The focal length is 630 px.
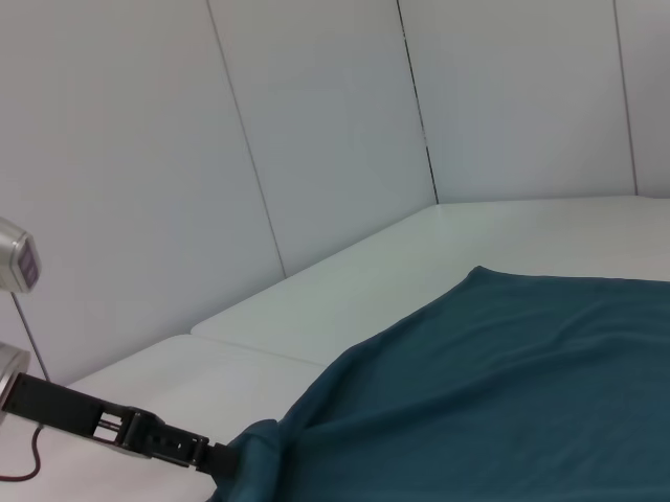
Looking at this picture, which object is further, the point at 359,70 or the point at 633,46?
the point at 359,70

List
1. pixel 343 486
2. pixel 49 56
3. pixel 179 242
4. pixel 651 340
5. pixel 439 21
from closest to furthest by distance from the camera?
1. pixel 343 486
2. pixel 651 340
3. pixel 49 56
4. pixel 179 242
5. pixel 439 21

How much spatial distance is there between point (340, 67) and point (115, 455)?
2.417 feet

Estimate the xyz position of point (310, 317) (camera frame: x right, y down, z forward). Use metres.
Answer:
(-0.040, 0.083, 0.824)

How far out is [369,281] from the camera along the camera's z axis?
2.954ft

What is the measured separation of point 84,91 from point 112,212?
158mm

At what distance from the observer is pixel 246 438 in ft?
1.612

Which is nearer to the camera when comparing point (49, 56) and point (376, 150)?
point (49, 56)

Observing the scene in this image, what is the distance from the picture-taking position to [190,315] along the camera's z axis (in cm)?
93.3

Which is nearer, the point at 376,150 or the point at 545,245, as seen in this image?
the point at 545,245

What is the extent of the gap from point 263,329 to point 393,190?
0.468 m

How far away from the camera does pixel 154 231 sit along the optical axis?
2.921 ft

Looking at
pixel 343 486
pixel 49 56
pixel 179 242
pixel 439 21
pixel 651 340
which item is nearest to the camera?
pixel 343 486

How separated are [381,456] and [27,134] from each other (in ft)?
1.931

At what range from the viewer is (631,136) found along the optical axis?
93.1 centimetres

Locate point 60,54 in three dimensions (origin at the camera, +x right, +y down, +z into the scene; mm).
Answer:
(-349, -248, 796)

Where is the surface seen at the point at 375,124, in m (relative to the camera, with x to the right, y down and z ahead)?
(0.062, -0.233, 1.145)

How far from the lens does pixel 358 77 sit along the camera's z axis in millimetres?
1114

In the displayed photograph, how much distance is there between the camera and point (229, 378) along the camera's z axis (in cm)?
70.1

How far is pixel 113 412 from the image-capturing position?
415mm

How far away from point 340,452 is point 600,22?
73.6cm

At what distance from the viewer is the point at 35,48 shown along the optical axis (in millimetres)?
777

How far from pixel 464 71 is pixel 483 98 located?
0.059 metres
